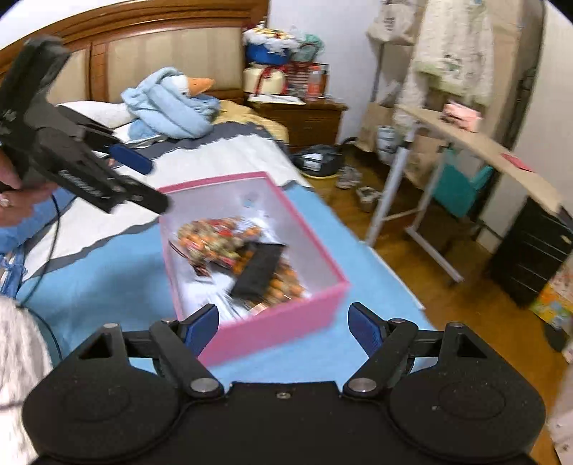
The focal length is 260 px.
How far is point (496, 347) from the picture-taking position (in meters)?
0.81

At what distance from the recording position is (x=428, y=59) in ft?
2.65

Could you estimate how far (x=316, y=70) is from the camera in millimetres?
1032

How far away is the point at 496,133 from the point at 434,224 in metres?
0.72

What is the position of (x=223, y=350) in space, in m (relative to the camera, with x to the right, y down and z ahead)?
(-0.071, 0.124, 0.302)

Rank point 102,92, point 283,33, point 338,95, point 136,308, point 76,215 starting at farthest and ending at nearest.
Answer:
point 338,95 → point 283,33 → point 102,92 → point 76,215 → point 136,308

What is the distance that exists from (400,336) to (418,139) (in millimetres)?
1428

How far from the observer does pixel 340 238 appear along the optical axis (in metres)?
0.54

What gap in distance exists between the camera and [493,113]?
1000 millimetres

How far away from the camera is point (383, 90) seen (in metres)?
1.45

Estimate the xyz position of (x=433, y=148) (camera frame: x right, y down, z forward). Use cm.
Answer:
(78.1, -51.7, 115.7)

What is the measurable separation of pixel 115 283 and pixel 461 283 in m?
1.34

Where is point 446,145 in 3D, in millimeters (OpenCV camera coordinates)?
(685, -431, 907)

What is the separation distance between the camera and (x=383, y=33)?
1.11 m

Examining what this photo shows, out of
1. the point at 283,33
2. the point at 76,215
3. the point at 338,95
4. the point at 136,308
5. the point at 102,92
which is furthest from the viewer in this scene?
the point at 338,95

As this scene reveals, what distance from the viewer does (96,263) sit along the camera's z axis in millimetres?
426

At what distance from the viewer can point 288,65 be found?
1.11 meters

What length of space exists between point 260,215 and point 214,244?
15.8 centimetres

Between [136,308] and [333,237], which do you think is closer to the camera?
[136,308]

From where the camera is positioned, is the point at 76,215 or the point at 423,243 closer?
the point at 76,215

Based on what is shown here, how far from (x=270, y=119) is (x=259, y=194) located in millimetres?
695

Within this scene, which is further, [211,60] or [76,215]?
[211,60]

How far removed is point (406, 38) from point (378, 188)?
968 mm
